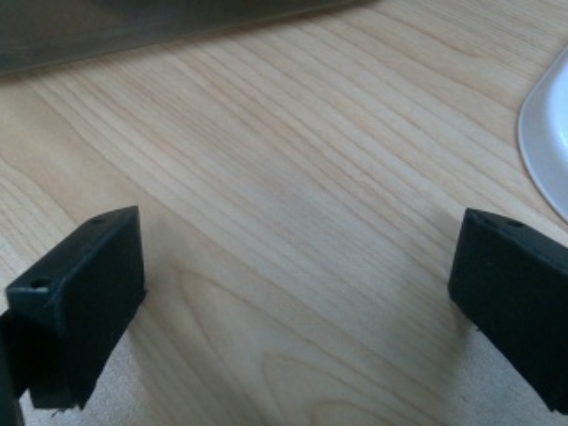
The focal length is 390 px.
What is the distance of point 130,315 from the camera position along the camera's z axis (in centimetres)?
8.9

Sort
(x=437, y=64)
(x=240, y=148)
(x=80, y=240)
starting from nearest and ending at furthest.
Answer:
(x=80, y=240) → (x=240, y=148) → (x=437, y=64)

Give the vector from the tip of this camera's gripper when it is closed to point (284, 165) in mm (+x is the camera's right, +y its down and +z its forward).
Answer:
(-1, -21, 6)

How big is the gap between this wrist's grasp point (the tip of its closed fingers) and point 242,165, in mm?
26

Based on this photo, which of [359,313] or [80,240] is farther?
[359,313]

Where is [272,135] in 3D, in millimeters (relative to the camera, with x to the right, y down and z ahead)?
(-4, -25, 124)

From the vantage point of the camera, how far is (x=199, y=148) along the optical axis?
12.0 cm

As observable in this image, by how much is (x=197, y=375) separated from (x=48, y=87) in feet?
0.362

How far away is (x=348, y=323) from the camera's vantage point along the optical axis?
0.322 feet

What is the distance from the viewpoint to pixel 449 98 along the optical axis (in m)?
0.135

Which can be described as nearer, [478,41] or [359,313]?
[359,313]

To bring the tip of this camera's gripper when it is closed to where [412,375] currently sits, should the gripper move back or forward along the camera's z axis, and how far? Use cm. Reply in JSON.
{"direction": "back", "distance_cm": 1.9}

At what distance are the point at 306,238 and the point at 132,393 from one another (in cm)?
5.8

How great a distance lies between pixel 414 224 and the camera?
0.112m

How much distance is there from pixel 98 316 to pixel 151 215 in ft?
0.147

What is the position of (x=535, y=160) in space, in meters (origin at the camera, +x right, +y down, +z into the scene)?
(0.076, -0.016, 0.121)

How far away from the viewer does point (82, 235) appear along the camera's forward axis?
0.239 ft

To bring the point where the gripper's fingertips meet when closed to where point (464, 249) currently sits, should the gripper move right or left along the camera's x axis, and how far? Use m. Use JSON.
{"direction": "right", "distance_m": 0.038}

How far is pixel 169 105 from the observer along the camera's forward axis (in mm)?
128

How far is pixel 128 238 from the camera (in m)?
0.080

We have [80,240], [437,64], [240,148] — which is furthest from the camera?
[437,64]

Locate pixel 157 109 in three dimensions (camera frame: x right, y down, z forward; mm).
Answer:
(-43, -35, 127)

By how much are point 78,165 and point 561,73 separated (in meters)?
0.154

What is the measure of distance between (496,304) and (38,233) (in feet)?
0.377

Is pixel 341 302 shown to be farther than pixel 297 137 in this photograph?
No

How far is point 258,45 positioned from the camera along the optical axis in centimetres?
14.3

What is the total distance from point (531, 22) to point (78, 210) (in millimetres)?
179
